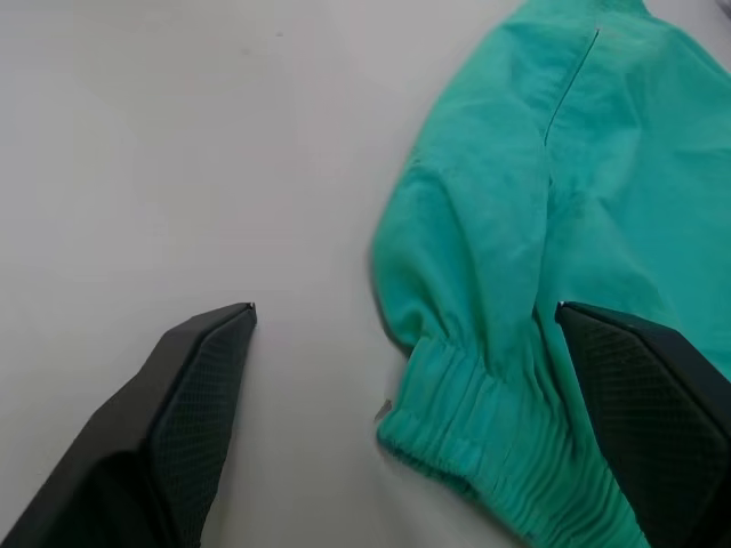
| camera distance difference pixel (635, 139) vs pixel (300, 378) | 6 cm. |
| pixel (530, 263) z-depth | 11 cm. |
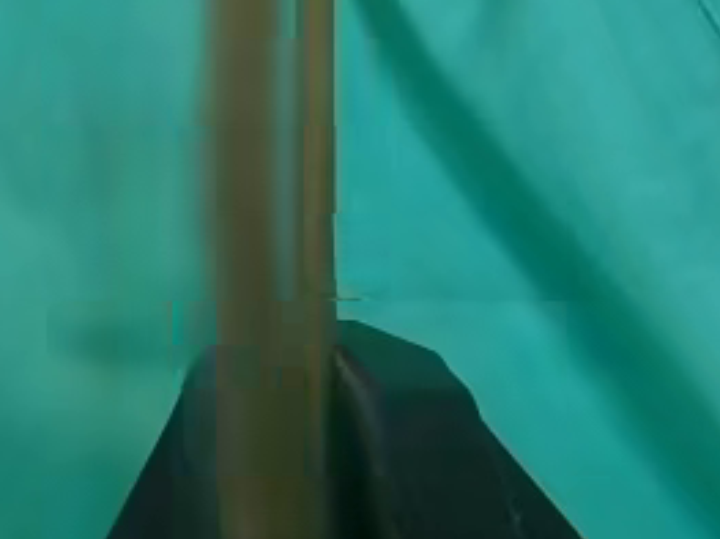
| pixel (64, 201) z-depth | 18 cm. |
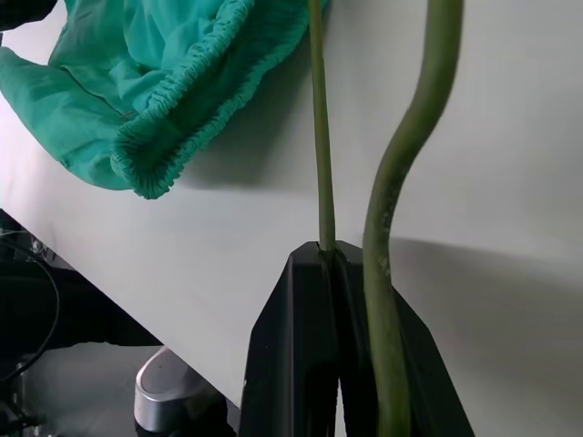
| pixel (232, 189) z-depth | 16 cm. |
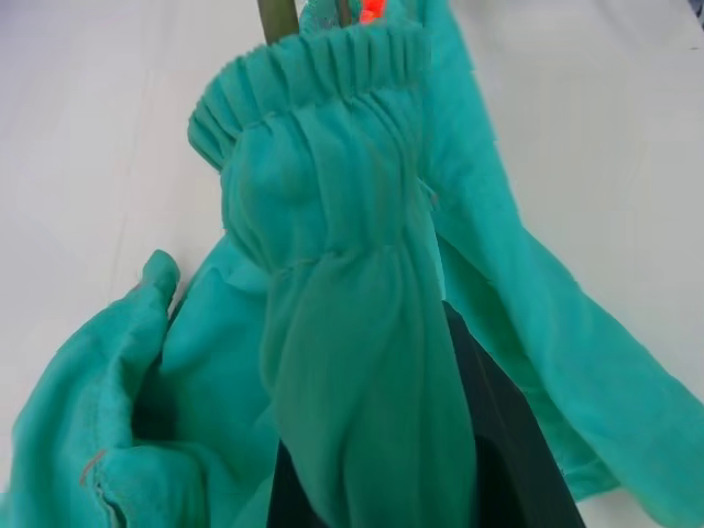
| pixel (138, 239) z-depth | 28 cm. |
